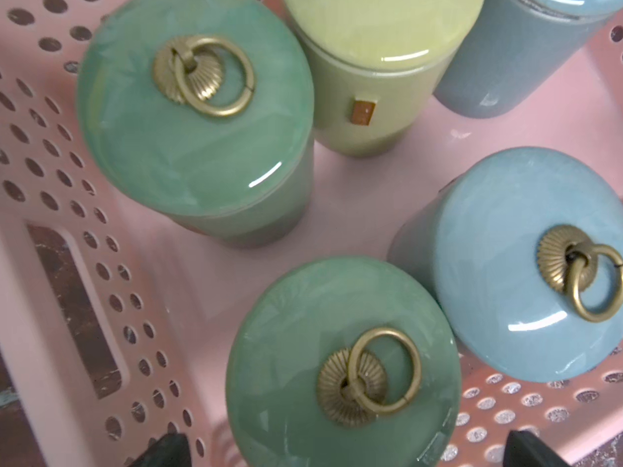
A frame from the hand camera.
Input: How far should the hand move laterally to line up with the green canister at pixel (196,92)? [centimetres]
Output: My estimate is 4.7 centimetres left.
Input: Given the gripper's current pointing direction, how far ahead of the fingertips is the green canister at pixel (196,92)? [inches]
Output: About 2.0 inches, forward only.
